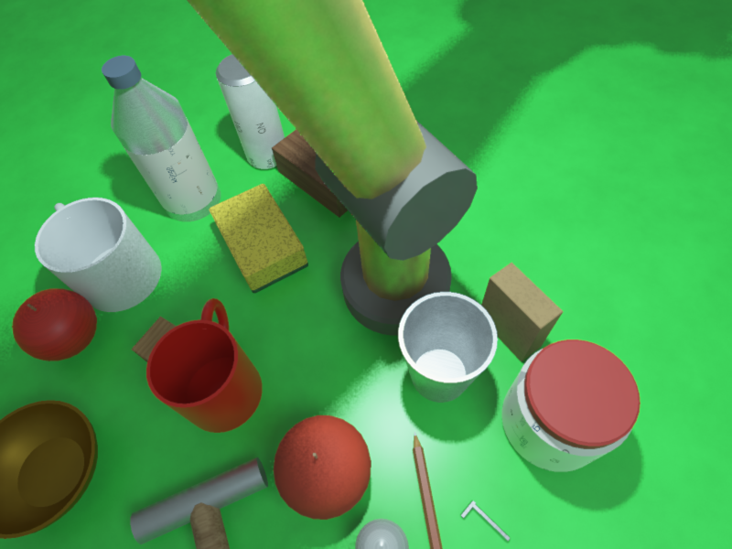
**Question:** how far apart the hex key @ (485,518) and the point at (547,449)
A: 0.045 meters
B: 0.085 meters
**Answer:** B

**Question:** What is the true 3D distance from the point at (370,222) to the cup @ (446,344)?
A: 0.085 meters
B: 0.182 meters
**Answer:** B

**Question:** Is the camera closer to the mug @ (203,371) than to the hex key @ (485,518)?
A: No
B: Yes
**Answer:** A

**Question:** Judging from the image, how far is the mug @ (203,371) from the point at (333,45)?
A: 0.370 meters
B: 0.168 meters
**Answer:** A

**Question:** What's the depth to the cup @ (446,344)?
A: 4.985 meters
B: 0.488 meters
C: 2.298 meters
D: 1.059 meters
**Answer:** B

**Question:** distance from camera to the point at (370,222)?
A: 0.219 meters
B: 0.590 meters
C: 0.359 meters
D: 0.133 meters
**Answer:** C

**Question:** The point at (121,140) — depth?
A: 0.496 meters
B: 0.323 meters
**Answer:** A

